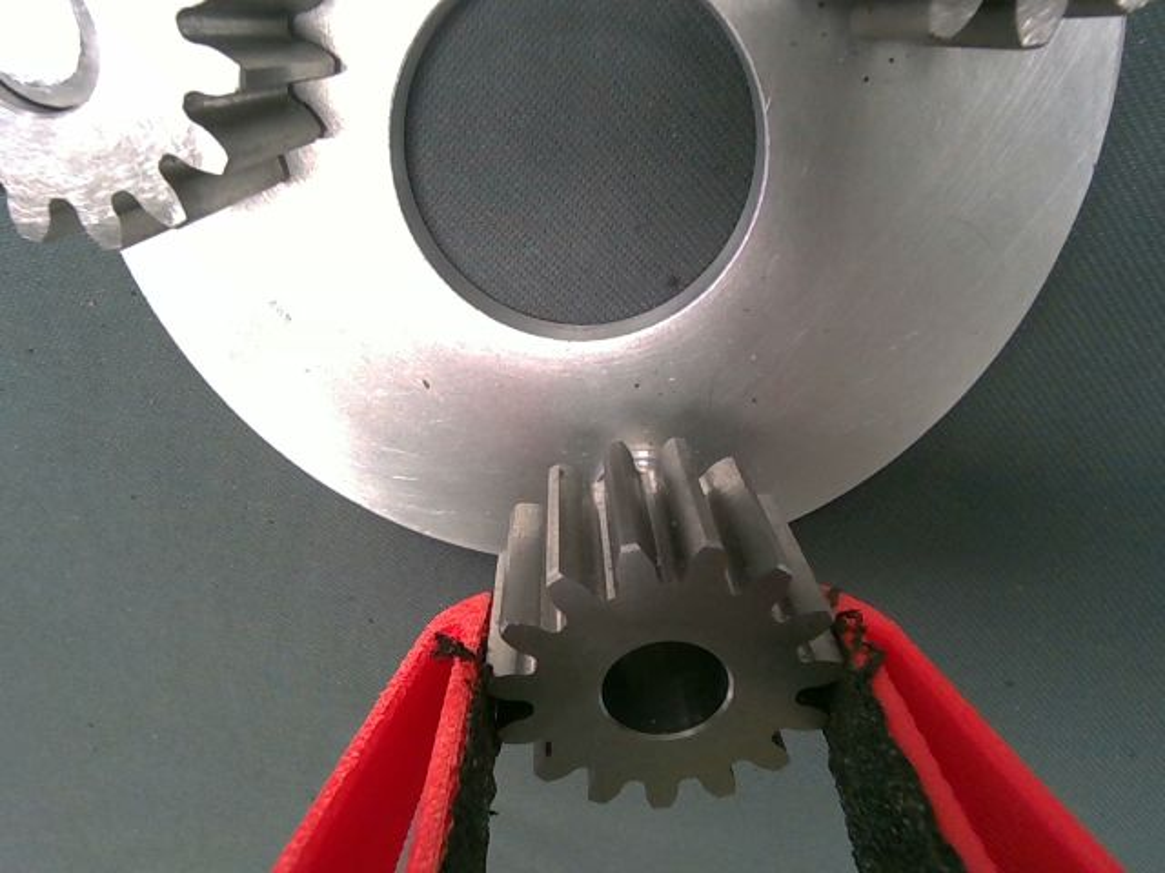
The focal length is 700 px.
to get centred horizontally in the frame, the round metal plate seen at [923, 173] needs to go left.
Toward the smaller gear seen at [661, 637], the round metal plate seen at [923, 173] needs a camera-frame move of 1.5 in left, 2.3 in down and 0.7 in back.
